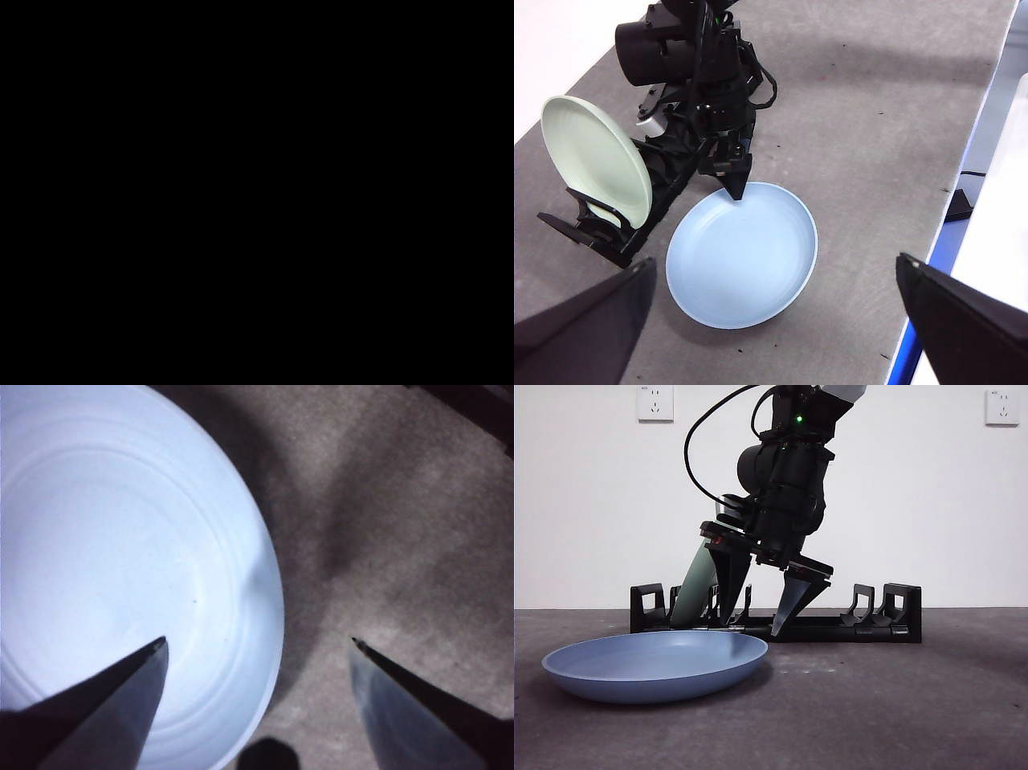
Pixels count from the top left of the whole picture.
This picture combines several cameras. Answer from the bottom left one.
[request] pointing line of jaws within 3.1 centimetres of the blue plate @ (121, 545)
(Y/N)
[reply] N
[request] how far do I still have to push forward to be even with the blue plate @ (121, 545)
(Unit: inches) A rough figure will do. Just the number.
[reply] 2
